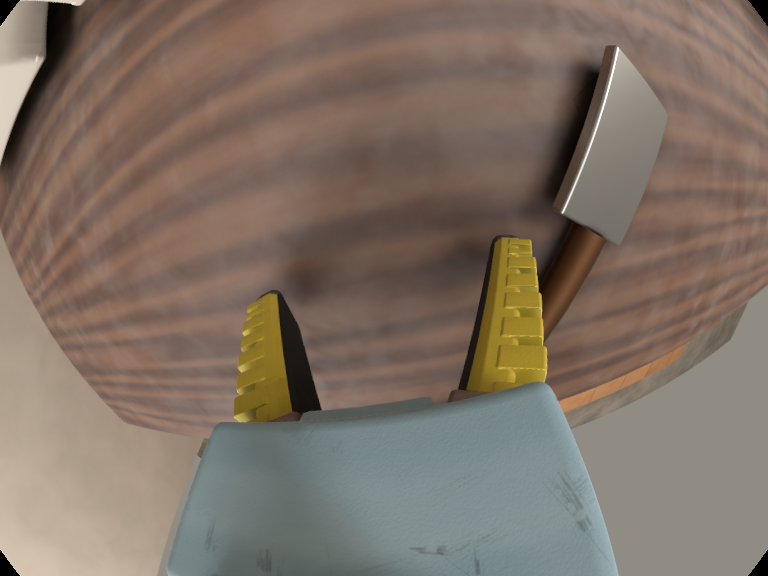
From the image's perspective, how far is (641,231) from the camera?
0.441ft

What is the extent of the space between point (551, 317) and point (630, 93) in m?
0.137

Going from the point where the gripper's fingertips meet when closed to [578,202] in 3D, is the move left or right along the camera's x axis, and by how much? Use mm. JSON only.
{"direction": "right", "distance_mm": 94}

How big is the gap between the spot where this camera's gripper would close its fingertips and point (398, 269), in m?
0.019

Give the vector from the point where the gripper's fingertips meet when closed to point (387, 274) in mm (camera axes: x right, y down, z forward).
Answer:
(1, -7, 16)

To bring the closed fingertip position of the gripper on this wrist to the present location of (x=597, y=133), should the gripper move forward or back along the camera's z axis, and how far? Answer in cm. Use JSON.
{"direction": "back", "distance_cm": 5.1}

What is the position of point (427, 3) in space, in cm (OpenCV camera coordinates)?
(2.0, -13.2, 8.1)

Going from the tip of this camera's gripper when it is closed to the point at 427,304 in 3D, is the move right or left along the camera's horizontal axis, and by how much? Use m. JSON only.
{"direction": "right", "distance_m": 0.025}

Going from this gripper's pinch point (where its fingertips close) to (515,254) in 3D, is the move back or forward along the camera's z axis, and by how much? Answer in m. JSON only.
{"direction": "back", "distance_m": 0.035}

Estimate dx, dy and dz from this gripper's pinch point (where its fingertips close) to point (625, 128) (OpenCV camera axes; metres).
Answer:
(0.122, -0.081, -0.052)

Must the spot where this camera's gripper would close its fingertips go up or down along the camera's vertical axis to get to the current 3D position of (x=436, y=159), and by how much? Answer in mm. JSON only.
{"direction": "up", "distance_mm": 61}

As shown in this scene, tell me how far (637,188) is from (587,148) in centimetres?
5.8

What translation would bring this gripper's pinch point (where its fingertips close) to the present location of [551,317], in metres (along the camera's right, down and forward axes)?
(0.097, 0.018, 0.003)

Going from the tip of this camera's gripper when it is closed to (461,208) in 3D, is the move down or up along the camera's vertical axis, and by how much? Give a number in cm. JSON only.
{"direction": "up", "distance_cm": 4.0}

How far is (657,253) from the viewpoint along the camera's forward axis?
142 millimetres

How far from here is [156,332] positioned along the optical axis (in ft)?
0.618

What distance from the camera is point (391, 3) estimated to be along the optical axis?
81 mm

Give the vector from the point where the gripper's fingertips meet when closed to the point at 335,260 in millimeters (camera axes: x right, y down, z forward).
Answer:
(-28, -15, 12)

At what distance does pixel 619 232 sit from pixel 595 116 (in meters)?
0.075

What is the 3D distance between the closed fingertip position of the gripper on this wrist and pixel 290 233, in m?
0.060
